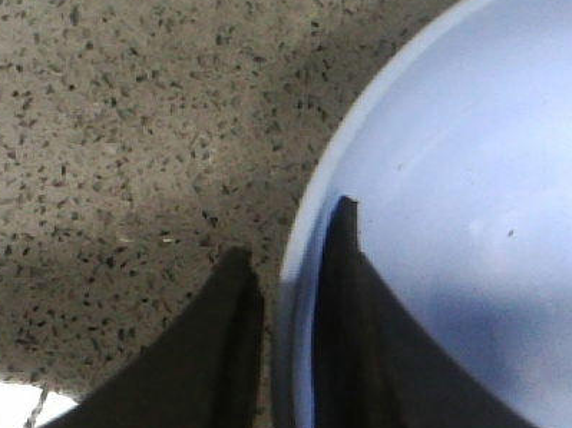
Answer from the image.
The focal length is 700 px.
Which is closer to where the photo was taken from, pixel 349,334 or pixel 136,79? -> Pixel 349,334 is nearer.
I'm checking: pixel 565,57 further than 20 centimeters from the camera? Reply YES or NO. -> NO
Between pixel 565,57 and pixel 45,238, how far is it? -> They're about 11.6 centimeters apart.
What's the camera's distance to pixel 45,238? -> It's 15.7 centimeters away.
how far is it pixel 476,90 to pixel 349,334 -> I'd say 6.7 centimeters.
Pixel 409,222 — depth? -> I'd say 14.9 centimeters.
